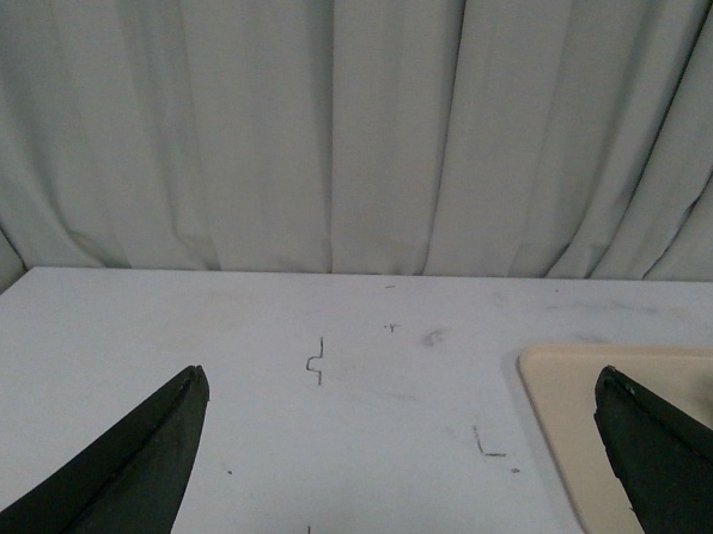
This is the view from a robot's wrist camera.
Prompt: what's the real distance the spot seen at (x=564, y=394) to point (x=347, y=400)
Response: They're about 19.9 cm apart.

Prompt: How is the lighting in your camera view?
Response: Soft and a bit dim

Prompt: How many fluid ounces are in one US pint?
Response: 16 fluid ounces

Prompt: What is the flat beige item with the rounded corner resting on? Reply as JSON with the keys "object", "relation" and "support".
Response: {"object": "flat beige item with a rounded corner", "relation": "on", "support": "white tabletop"}

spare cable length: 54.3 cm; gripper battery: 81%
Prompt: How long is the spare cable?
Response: The spare cable is 54.3 cm long.

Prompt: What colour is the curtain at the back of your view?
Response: The curtain is light grey.

